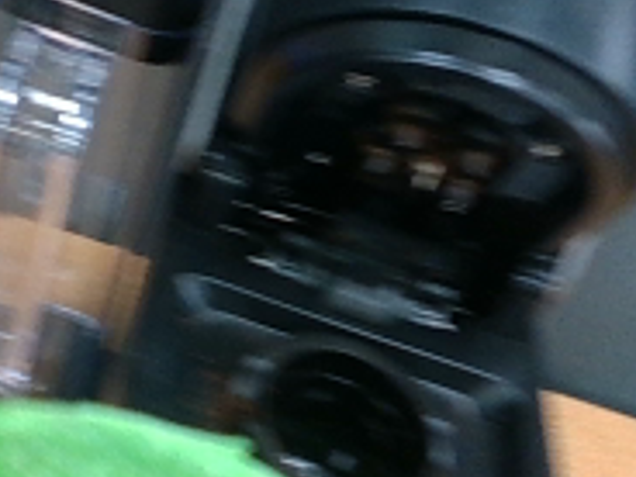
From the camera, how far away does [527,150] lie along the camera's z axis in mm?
265

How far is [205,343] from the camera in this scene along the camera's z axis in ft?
0.935

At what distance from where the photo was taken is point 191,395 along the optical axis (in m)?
0.271

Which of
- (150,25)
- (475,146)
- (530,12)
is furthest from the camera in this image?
(150,25)

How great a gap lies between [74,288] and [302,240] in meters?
0.135

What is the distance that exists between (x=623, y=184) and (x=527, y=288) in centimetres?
5.9

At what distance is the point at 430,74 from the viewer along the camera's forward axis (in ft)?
0.766

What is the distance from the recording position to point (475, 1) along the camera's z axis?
22.9 cm

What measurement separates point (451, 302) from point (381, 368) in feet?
0.114

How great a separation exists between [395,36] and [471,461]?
123 millimetres

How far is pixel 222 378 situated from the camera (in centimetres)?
27.8

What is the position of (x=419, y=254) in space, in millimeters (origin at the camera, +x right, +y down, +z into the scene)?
(28, 4, 293)

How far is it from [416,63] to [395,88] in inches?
1.01

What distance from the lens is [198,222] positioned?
302 mm

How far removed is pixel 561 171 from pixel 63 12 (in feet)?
0.543

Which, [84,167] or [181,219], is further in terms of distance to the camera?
[84,167]

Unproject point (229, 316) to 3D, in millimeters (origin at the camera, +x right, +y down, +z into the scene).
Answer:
(-25, 22, 295)

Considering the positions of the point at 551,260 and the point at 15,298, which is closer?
the point at 551,260

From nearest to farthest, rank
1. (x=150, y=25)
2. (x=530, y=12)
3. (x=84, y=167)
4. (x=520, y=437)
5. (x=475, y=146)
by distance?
1. (x=530, y=12)
2. (x=475, y=146)
3. (x=520, y=437)
4. (x=150, y=25)
5. (x=84, y=167)

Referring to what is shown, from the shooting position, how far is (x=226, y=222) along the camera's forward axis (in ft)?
0.998

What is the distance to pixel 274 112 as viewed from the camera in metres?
0.273

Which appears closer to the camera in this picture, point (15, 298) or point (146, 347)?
point (146, 347)

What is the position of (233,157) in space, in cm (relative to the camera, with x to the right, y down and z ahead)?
(-2.4, -2.3, 29.5)
